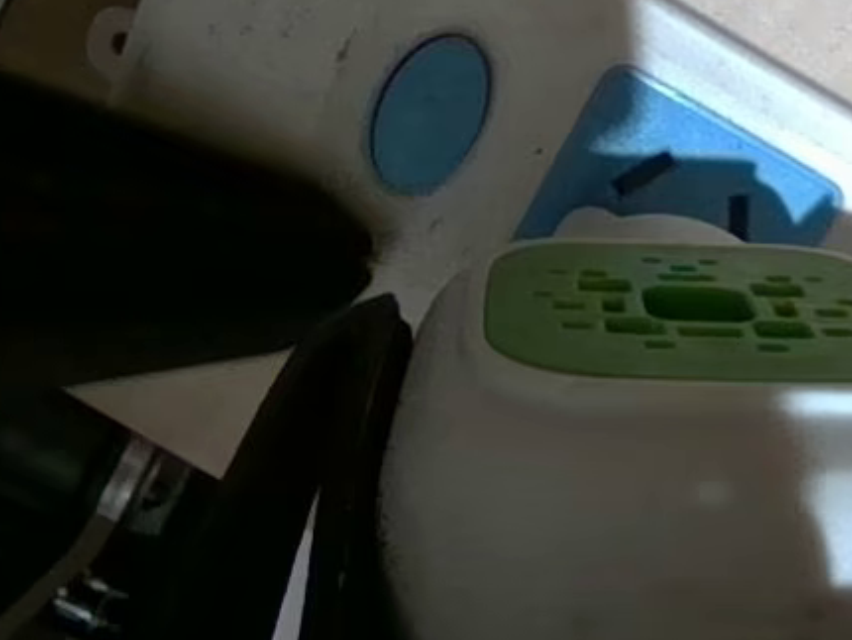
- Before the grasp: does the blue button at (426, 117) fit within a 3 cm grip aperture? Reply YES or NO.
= YES
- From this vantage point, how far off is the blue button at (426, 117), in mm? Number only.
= 176
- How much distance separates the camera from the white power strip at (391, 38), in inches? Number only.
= 6.9
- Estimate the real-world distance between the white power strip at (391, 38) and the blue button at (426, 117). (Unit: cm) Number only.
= 1.2
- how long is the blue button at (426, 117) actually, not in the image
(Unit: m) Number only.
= 0.023
